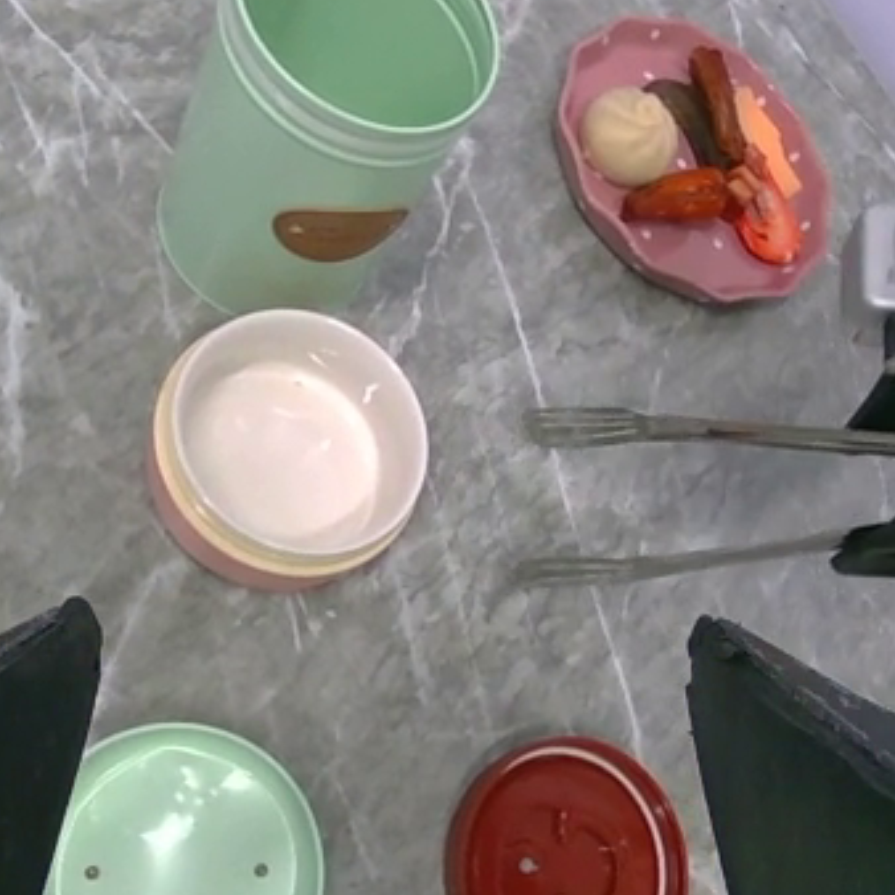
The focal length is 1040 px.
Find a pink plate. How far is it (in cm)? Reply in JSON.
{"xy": [703, 263], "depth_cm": 61.4}
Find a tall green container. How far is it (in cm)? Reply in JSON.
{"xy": [348, 64], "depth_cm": 45.4}
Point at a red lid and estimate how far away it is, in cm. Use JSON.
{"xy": [567, 851], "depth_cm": 47.2}
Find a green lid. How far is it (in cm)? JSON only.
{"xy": [184, 885], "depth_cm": 39.9}
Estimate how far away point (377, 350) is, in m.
0.45
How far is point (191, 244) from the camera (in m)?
0.46
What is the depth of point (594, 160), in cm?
59.5
